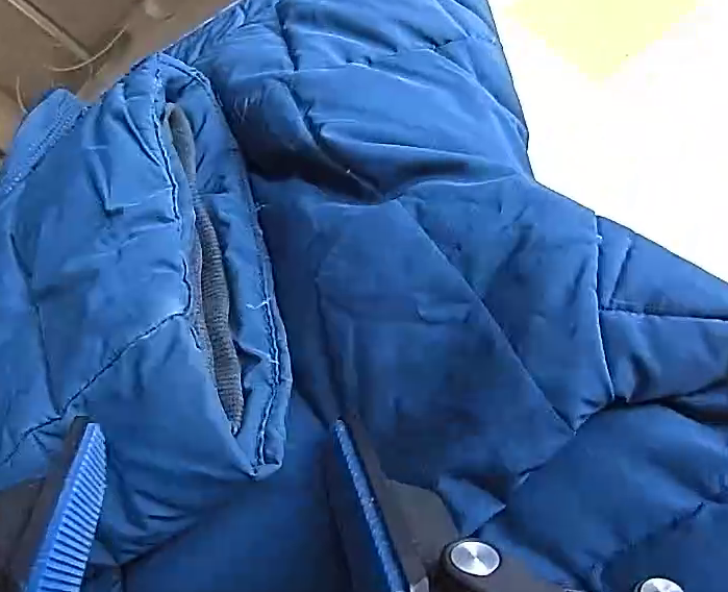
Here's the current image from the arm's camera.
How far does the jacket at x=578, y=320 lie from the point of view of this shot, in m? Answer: 0.103 m from the camera.
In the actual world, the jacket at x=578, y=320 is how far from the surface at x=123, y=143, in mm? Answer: ~114 mm
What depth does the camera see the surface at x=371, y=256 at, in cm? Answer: Depth: 13.2 cm.
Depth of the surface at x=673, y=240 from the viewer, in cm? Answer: Its depth is about 14.0 cm.
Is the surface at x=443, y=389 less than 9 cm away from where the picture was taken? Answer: Nope
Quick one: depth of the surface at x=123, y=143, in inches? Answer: Its depth is about 5.9 in.
